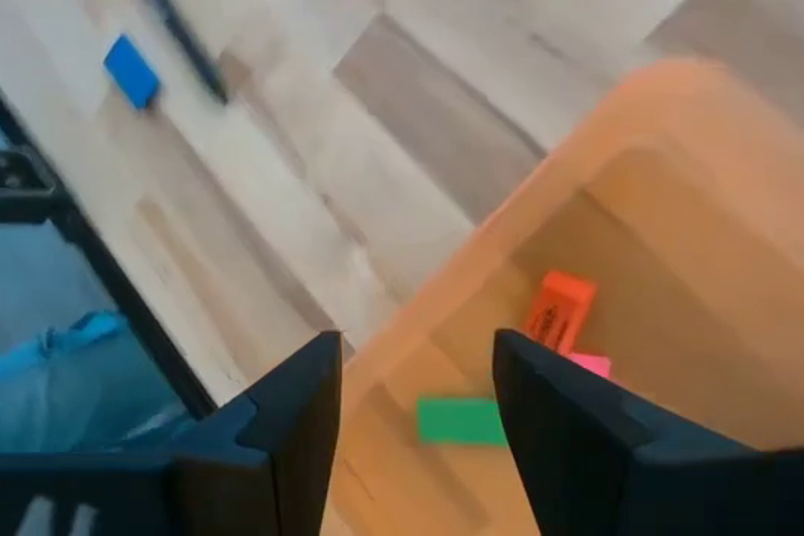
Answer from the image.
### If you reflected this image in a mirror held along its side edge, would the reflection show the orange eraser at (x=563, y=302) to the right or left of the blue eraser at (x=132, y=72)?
left

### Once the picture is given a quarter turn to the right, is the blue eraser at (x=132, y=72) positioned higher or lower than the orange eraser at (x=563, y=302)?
higher

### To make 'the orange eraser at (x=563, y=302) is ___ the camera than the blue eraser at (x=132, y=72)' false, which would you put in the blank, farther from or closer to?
farther from

